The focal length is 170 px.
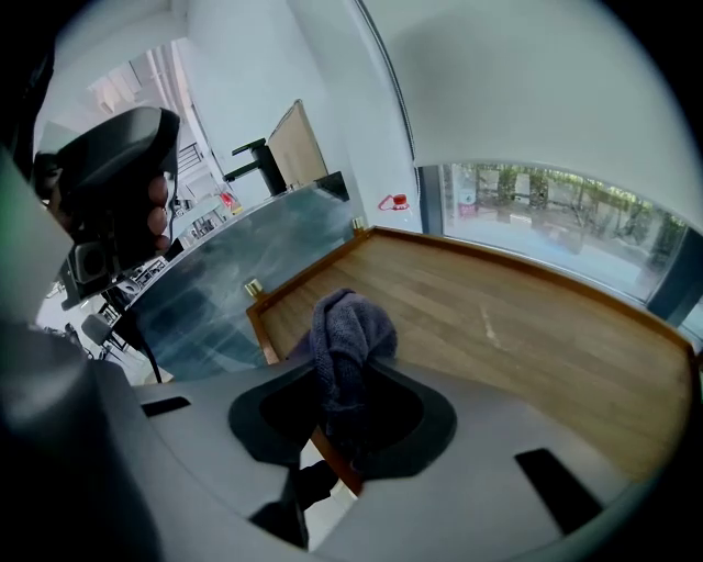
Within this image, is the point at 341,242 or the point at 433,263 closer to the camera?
the point at 433,263

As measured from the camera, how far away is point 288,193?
0.839ft

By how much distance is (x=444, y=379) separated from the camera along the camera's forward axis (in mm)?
69

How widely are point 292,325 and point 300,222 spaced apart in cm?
18.3

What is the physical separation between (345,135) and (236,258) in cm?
31.7

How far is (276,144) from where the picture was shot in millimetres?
444

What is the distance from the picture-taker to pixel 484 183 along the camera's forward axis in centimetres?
52.8

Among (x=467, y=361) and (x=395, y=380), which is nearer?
(x=395, y=380)

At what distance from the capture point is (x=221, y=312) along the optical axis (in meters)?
0.239

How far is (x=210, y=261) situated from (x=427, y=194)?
593 millimetres

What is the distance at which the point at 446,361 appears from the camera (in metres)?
0.125

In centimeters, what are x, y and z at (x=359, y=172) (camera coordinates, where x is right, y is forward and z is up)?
(1.9, 33.4, 23.1)

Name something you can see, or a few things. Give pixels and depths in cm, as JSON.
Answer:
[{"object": "dark grey-blue terry cloth", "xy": [349, 330], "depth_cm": 9.9}]

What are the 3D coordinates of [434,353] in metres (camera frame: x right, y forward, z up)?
(0.077, 0.135, -0.072)

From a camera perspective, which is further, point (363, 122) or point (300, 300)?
point (363, 122)

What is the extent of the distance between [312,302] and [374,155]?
1.183 feet

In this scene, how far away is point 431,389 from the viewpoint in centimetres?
6.3

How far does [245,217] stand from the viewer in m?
0.225
